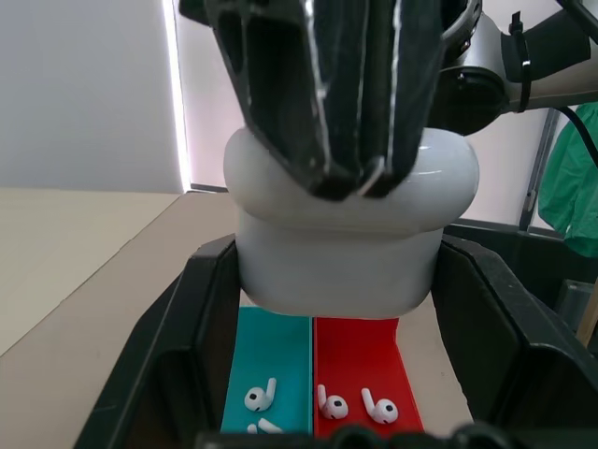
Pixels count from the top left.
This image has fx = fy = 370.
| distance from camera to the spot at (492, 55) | 24.4cm. |
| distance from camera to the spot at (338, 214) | 7.4cm. |
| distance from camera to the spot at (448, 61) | 24.3cm. |
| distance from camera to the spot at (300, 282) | 8.9cm. |
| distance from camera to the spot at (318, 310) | 9.1cm. |
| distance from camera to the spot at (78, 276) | 41.7cm. |
